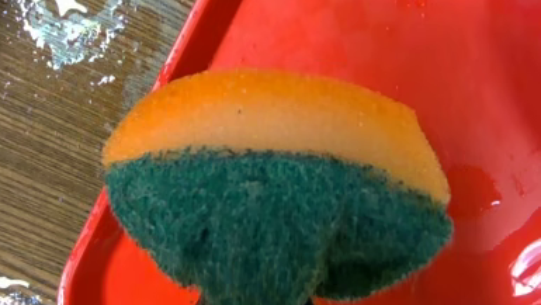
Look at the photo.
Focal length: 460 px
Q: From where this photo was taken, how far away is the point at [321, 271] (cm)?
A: I'd estimate 7 cm.
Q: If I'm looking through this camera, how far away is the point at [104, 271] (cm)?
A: Looks like 18 cm.
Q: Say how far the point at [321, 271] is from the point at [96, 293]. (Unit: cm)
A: Just about 14 cm.
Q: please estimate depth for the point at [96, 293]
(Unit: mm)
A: Somewhere near 179 mm.
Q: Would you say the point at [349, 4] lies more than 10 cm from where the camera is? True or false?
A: true
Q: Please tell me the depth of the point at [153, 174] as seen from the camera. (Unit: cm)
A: Depth: 7 cm.
